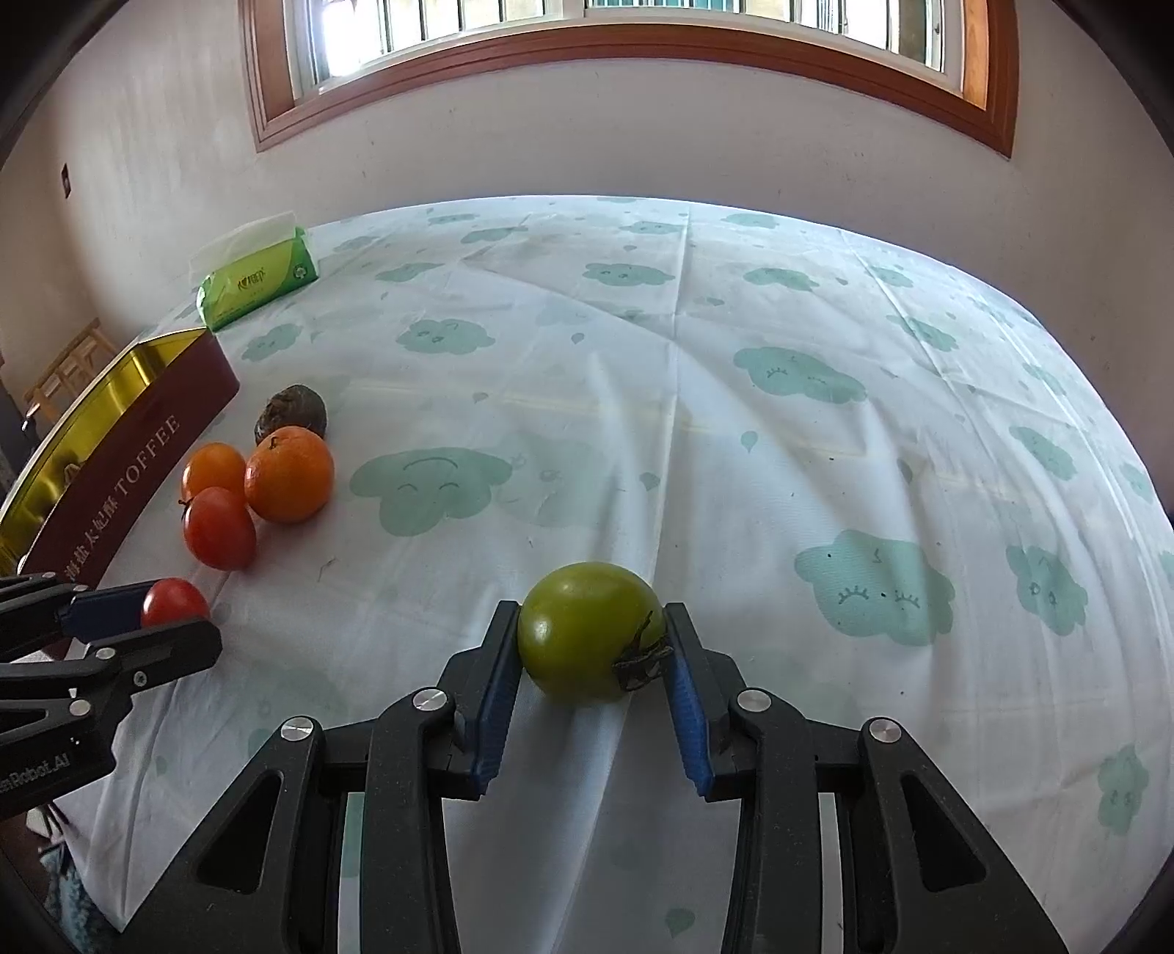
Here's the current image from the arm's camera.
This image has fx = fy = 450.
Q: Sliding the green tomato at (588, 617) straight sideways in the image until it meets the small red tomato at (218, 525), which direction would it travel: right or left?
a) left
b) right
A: a
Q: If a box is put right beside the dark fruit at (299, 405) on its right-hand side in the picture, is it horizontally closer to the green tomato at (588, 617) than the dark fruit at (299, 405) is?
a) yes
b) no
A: a
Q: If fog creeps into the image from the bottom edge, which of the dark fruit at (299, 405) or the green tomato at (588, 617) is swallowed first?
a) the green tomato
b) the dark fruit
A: a
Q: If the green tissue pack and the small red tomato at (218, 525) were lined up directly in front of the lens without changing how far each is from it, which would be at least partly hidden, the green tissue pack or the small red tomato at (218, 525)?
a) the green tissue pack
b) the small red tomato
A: a
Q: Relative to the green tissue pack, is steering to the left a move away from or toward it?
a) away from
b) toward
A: b
